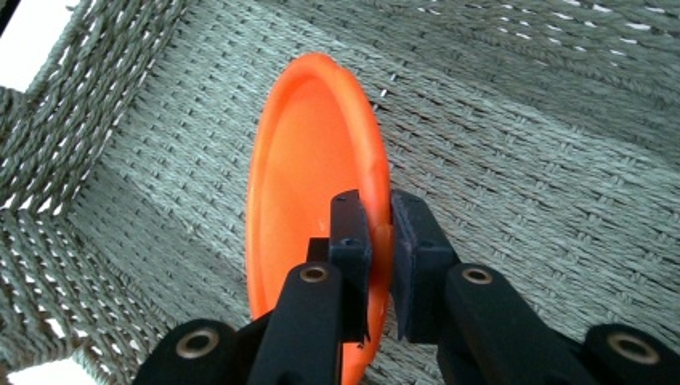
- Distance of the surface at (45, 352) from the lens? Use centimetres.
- 16.3 centimetres or so.
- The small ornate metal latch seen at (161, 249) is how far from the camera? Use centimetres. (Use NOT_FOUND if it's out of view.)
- NOT_FOUND
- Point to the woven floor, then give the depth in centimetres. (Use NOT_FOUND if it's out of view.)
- (512, 161), 18.3 centimetres
